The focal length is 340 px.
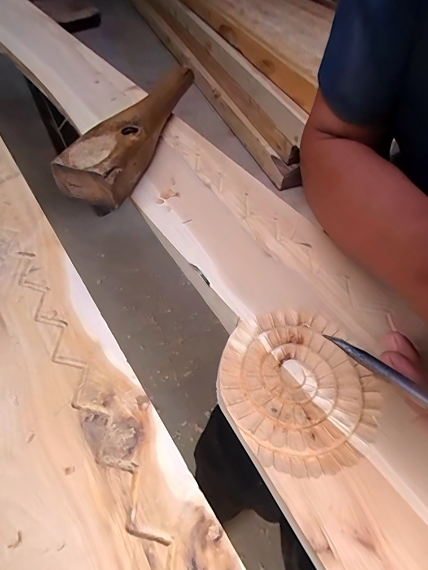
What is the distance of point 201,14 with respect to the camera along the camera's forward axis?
5.687ft

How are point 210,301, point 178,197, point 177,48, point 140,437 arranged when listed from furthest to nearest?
point 177,48
point 178,197
point 210,301
point 140,437

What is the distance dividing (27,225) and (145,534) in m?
0.286

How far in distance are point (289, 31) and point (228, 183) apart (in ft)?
4.681

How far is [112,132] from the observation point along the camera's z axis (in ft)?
1.157

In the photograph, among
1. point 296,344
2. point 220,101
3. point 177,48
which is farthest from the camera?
point 177,48

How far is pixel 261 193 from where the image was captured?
366 mm

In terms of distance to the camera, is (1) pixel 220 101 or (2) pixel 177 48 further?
(2) pixel 177 48

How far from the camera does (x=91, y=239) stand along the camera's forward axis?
1104 mm

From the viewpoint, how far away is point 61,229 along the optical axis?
1040mm

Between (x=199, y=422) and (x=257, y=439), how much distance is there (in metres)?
0.617

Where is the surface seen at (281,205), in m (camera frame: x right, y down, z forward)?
(0.070, -0.083, 0.352)

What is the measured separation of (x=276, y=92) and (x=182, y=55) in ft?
4.955

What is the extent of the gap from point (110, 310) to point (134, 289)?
0.315ft

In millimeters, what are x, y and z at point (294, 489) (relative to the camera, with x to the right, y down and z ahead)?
(51, 130, 214)

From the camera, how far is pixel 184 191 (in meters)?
0.368

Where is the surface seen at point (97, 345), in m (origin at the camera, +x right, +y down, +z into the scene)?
(-0.091, 0.048, 0.264)

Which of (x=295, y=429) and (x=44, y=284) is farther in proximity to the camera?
(x=44, y=284)

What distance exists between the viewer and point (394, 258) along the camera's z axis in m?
0.213

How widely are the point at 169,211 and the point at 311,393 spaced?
22.0 cm

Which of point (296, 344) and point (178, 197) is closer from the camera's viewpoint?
point (296, 344)

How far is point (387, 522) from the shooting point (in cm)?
20.6

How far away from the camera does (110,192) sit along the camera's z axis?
0.325m
